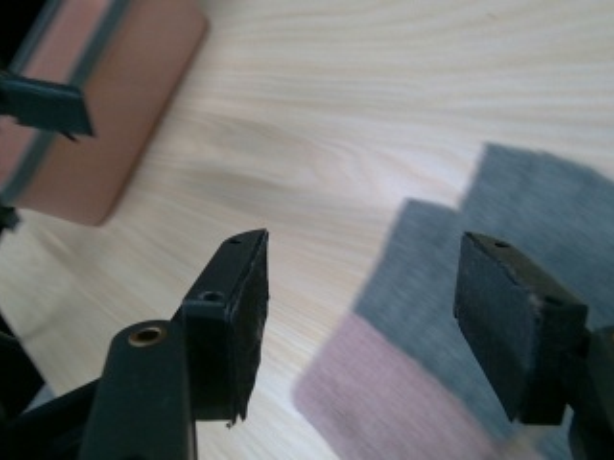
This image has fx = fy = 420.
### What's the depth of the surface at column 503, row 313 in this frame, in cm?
approx. 7.0 cm

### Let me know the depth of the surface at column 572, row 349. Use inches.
approx. 2.5 in

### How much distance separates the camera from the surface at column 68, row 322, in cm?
approx. 38.8 cm

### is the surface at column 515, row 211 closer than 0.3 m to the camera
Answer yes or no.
yes

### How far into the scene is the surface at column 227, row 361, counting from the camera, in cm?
approx. 7.2 cm

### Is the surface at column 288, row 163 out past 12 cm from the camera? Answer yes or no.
yes

